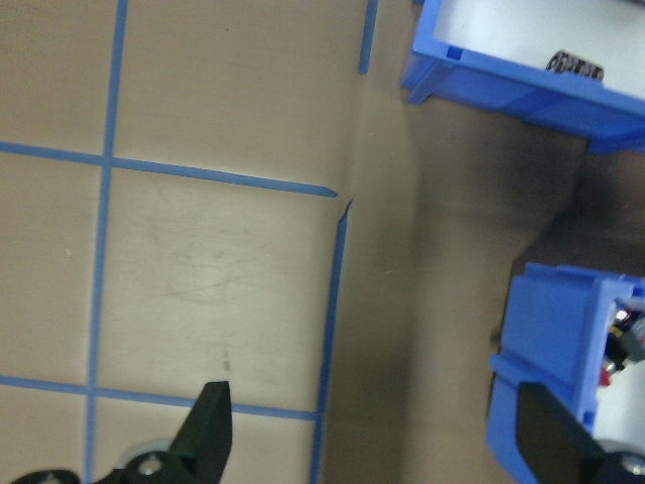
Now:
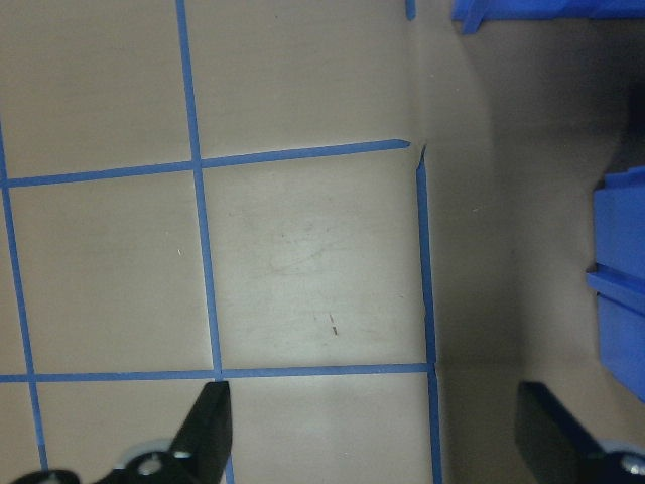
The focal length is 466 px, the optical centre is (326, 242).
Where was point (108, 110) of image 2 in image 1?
[14, 78]
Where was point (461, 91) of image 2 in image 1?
[397, 154]
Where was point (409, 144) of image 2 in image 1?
[336, 195]
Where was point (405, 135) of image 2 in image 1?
[334, 185]
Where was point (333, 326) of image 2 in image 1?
[225, 360]
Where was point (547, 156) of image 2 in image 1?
[463, 236]
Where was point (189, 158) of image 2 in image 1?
[100, 153]
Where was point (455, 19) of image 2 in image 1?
[403, 86]
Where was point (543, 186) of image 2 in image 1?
[454, 263]
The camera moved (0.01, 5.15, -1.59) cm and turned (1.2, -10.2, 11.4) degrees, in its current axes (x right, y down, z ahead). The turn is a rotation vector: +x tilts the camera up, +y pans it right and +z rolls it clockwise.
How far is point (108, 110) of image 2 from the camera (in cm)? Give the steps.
Match in image 1: (14, 78)
Lens distortion: small
Corrected for the turn = (14, 78) rotated by (-1.2, 10.2, -11.4) degrees = (102, 155)
Shift in y = 155 - 110 = 45 px
Pixels from centre = 155 - 242 = -87 px
Depth = (focal length × move down - pixels from centre × move ahead) / shift = (466 × 5.15 - (-87) × (-1.59)) / 45 = (2399.9 - 138.33) / 45 = 2261.57 / 45 = 50.3 cm
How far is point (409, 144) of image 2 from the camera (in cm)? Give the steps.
Match in image 1: (336, 195)
Lens distortion: small
Corrected for the turn = (336, 195) rotated by (-1.2, 10.2, -11.4) degrees = (411, 195)
Shift in y = 195 - 144 = 51 px
Pixels from centre = 195 - 242 = -47 px
Depth = (focal length × move down - pixels from centre × move ahead) / shift = (466 × 5.15 - (-47) × (-1.59)) / 51 = (2399.9 - 74.73) / 51 = 2325.17 / 51 = 45.6 cm
